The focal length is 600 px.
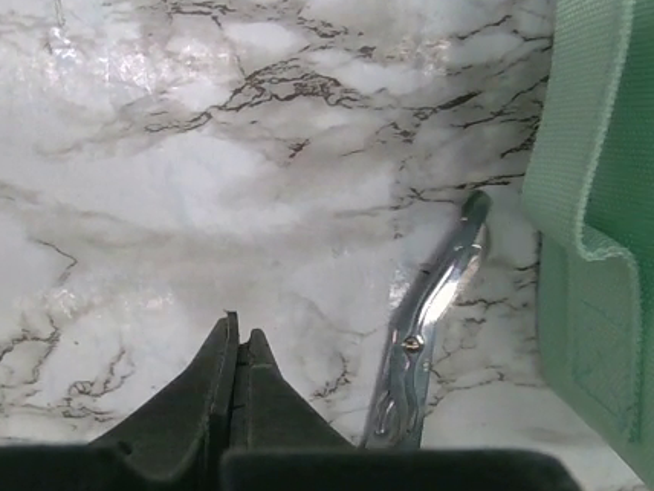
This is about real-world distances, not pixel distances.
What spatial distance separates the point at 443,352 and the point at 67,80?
155mm

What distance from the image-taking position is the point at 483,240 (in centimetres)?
20.6

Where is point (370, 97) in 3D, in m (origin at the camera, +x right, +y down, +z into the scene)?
(0.013, -0.046, 0.191)

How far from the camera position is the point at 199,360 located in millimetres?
115

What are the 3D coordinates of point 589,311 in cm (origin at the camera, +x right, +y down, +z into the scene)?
(7.1, 1.8, 16.8)

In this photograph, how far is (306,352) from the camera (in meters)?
0.21

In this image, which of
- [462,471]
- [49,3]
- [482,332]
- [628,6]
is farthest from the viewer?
[482,332]

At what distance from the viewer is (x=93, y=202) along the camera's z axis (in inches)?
7.52

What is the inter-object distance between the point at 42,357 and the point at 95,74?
99mm

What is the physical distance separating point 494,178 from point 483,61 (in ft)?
0.12

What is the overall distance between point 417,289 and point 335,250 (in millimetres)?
32

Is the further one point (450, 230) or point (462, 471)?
point (450, 230)

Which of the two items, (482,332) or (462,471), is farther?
(482,332)

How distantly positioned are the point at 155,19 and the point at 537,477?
0.18 metres

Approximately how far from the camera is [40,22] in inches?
6.96

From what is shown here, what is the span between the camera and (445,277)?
0.21 meters

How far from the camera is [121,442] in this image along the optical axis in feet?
0.24

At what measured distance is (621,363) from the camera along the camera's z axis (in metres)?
0.15

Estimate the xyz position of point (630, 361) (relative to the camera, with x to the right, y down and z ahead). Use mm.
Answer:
(73, 28, 151)

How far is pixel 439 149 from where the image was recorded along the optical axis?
0.647 feet

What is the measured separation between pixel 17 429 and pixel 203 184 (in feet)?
0.38

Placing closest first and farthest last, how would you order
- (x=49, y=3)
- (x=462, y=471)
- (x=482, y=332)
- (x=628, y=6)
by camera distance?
(x=462, y=471) → (x=628, y=6) → (x=49, y=3) → (x=482, y=332)

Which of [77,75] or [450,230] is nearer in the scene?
[77,75]
